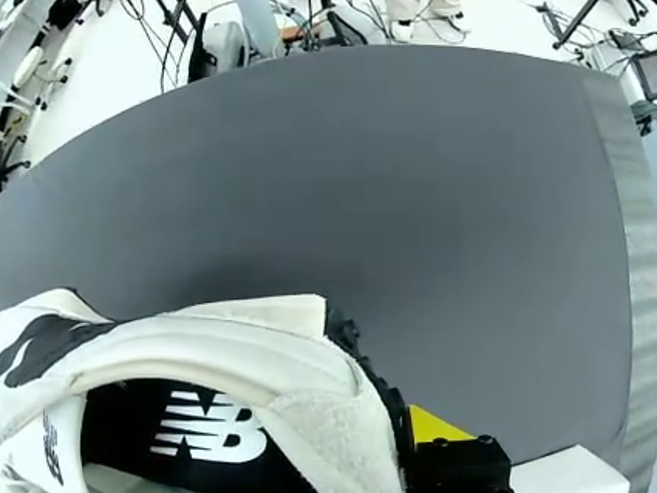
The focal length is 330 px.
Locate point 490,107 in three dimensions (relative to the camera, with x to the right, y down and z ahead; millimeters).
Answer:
(234, -220, 420)

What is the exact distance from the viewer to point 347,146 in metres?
0.436

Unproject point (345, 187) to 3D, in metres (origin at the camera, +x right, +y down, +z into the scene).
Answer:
(0.021, -0.078, 0.428)

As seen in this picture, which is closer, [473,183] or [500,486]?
[500,486]

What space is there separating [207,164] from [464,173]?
1.212 feet

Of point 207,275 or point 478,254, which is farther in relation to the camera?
point 207,275

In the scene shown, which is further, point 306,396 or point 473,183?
point 473,183

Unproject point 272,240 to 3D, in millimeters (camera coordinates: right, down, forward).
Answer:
(-74, -9, 431)

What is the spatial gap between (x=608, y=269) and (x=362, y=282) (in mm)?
381

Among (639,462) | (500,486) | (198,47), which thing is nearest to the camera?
(500,486)

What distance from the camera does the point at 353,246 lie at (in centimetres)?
41.6

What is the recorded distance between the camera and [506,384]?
1.192 ft

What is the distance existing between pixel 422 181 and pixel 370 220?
0.088 m

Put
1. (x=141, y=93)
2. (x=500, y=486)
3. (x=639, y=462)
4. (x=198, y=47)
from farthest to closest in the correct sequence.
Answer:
1. (x=141, y=93)
2. (x=198, y=47)
3. (x=639, y=462)
4. (x=500, y=486)

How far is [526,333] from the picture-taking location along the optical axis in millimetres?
369

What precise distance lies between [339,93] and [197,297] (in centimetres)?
35.5

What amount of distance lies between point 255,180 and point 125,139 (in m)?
0.301

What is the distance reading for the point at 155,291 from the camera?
0.447 meters

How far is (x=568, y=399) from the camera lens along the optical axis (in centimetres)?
34.3

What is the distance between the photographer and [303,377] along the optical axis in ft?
0.228

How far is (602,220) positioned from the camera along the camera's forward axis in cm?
37.4

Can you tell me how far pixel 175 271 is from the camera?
44.6cm

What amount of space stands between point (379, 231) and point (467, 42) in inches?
55.73
